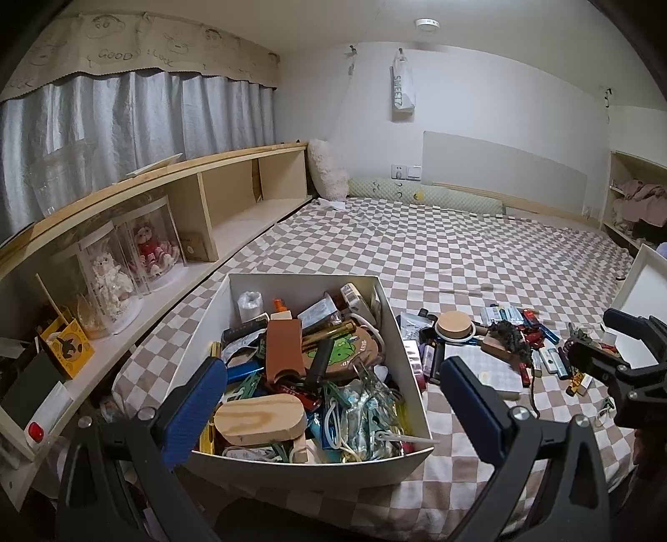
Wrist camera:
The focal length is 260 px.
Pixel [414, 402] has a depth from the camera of 23.9 cm.
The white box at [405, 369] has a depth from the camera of 27.6 cm.
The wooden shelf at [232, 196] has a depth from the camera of 104.0 cm.
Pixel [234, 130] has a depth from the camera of 102.0 cm.
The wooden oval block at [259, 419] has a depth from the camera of 21.4 cm.
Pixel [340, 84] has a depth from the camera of 112.9 cm.
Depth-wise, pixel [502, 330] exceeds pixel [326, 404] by 13.4 cm.
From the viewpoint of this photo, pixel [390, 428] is 21.5 cm away.
